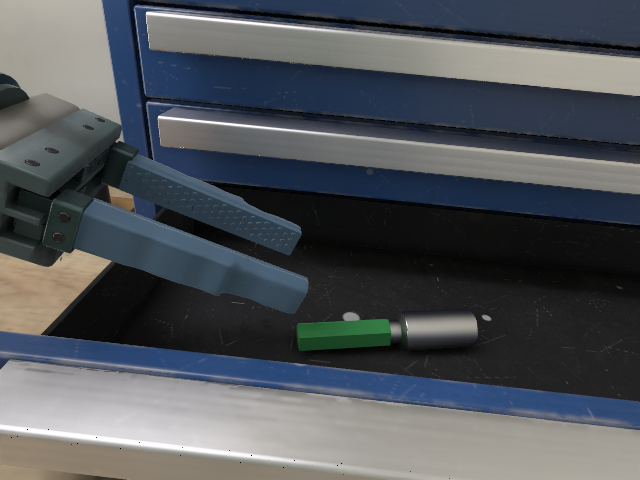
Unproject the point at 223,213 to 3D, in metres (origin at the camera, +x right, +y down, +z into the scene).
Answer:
(-0.054, -0.015, 0.225)

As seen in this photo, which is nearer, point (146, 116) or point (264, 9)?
point (264, 9)

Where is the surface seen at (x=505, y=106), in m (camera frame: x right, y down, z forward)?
(0.147, -0.105, 0.320)

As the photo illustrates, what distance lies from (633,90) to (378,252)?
250mm

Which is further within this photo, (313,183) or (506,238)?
(506,238)

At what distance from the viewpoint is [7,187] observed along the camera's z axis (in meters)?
0.14

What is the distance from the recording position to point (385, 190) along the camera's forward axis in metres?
0.36

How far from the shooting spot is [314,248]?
43.6 cm

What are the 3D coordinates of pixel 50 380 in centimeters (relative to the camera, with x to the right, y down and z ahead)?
(-11.8, 6.2, 17.7)

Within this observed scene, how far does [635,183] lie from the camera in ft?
1.01

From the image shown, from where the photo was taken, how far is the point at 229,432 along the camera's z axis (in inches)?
6.41

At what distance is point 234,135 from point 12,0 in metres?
0.57

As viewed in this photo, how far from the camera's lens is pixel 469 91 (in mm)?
316

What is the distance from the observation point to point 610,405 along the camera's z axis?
0.615 ft

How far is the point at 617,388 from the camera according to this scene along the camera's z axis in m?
0.30

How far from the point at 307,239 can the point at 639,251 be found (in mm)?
350

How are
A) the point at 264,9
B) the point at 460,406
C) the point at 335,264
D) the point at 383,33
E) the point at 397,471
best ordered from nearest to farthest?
1. the point at 397,471
2. the point at 460,406
3. the point at 383,33
4. the point at 264,9
5. the point at 335,264

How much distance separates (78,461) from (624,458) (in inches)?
8.75

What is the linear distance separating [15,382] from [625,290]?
504mm

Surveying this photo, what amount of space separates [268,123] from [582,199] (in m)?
0.28

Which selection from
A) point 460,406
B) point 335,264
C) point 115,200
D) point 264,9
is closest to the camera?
point 460,406

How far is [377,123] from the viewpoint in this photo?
336mm
